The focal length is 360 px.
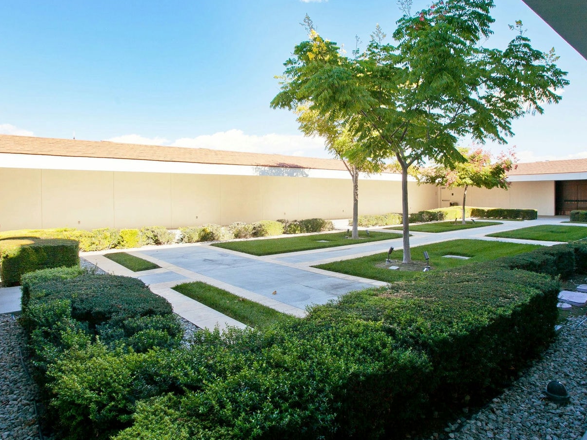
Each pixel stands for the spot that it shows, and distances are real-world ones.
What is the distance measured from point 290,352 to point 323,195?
23.6 meters

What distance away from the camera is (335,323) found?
3264 millimetres

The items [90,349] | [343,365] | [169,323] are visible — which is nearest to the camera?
[343,365]

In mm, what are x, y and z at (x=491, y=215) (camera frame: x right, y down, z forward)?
(14639, -361, 26887)

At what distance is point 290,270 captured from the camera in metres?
9.58

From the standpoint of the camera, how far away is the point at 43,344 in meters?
3.33

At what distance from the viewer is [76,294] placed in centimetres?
439

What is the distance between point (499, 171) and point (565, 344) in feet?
60.8

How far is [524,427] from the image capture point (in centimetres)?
296

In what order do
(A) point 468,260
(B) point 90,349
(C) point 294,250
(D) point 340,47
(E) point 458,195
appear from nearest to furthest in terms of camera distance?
1. (B) point 90,349
2. (D) point 340,47
3. (A) point 468,260
4. (C) point 294,250
5. (E) point 458,195

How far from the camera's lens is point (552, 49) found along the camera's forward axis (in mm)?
7570

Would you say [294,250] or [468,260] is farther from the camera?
[294,250]

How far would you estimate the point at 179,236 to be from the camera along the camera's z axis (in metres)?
15.9

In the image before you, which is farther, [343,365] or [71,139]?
[71,139]

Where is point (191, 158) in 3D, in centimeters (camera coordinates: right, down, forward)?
(-517, -316, 1825)

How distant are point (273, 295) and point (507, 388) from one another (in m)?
4.34

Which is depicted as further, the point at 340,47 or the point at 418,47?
the point at 340,47

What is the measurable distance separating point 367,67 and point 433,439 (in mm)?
7206

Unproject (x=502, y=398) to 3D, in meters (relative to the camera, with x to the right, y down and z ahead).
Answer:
(1.91, 1.62, 3.40)

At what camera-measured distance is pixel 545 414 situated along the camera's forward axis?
3141mm

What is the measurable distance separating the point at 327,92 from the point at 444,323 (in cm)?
529

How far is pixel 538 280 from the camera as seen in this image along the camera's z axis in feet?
16.0

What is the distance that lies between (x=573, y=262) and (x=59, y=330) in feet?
32.3
